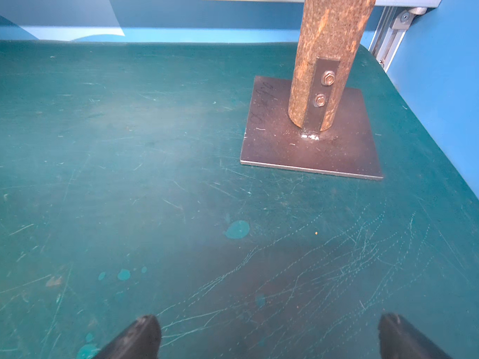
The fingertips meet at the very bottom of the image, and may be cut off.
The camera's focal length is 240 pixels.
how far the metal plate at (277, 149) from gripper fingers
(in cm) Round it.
Around 19 centimetres, I'd say.
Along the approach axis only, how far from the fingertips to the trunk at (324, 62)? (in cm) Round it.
16 centimetres in the pointing direction.
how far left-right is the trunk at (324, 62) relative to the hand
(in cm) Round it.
About 5 centimetres right.
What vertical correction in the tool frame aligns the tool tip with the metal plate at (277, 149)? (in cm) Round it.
Move 2 centimetres up.
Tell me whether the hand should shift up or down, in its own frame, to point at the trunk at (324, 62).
You'd move up.
